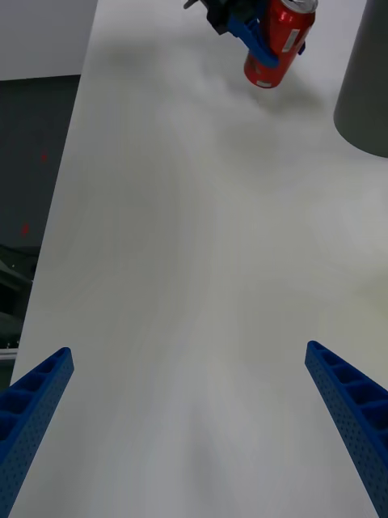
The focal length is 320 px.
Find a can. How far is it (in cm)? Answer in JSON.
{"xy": [284, 27], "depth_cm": 37.5}
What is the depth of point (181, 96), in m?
0.50
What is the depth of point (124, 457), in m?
0.27
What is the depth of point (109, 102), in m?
0.49
